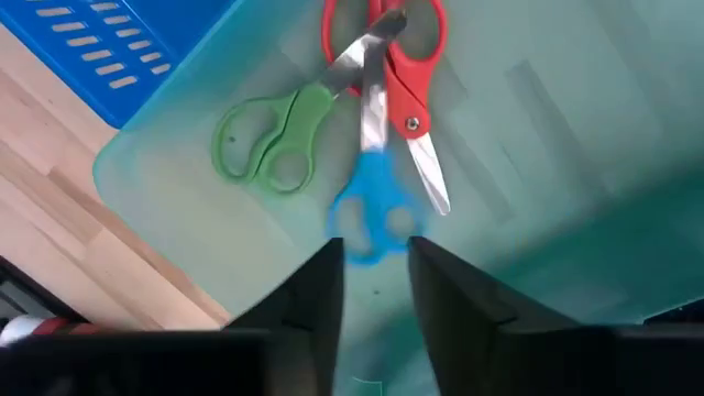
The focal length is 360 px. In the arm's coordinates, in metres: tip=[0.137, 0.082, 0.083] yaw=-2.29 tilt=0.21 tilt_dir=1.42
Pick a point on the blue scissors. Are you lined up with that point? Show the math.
Blue scissors: pixel (375, 187)
Going straight down, the gripper lands at: (400, 153)
Gap right in the image ≈ -0.013 m
Gap up in the image ≈ -0.020 m
Image right, in the arm's axes = (cos(yaw), sin(yaw)) = (cos(-2.29), sin(-2.29)) = (-0.659, -0.752)
Image up, in the arm's axes = (-sin(yaw), cos(yaw)) = (0.752, -0.659)
Move = gap right × image right + gap up × image up = -0.013 × (-0.659, -0.752) + (-0.020) × (0.752, -0.659) = (-0.006, 0.023) m
New position = tip + move = (0.137, 0.082) + (-0.006, 0.023) = (0.131, 0.105) m
Length of the move = √((-0.006)² + 0.023²) = 0.024 m
Lined up (within 0.02 m)? 0.024 ≥ 0.02, so no
